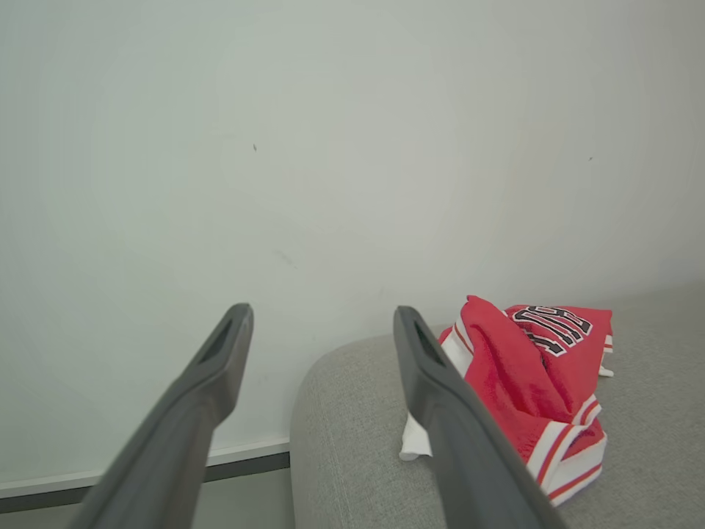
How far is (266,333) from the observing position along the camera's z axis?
59.0 cm

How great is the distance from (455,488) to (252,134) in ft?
1.701

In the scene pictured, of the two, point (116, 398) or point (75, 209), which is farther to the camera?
point (116, 398)

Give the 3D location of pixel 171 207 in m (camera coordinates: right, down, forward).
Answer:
(-0.263, -0.083, 0.502)

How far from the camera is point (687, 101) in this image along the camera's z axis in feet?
2.119

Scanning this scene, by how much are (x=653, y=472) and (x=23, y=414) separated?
81.8cm

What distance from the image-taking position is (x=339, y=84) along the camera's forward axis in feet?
1.687

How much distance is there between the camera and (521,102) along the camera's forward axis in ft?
1.914

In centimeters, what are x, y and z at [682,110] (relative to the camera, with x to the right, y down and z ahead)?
(56.8, -26.5, 64.9)

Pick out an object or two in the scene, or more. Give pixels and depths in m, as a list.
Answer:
- jersey (534, 367): 0.260 m
- sofa (681, 397): 0.288 m

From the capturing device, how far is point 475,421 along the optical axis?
0.225 ft

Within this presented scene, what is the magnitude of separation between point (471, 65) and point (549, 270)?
382 millimetres

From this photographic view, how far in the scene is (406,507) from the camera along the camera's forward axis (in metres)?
0.249

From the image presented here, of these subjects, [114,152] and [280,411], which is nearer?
[114,152]

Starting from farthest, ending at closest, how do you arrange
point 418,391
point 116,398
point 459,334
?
point 116,398, point 459,334, point 418,391

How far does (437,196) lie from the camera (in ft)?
1.956

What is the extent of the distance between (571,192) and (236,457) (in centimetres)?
77.5

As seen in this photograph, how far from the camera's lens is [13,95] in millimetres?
418
